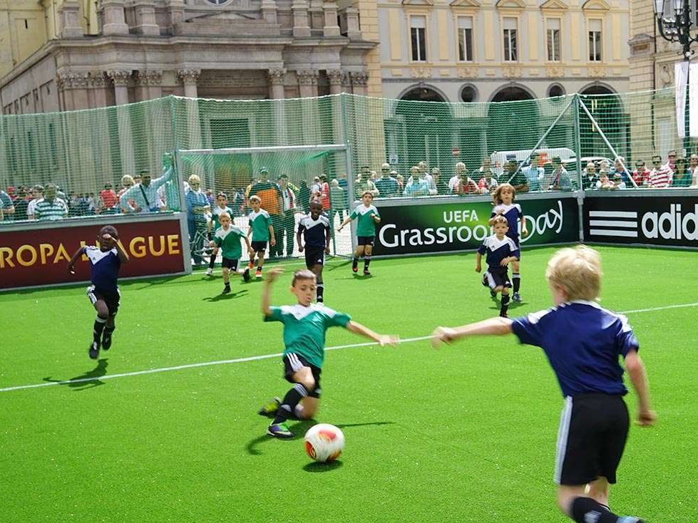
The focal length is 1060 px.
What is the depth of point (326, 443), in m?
7.78
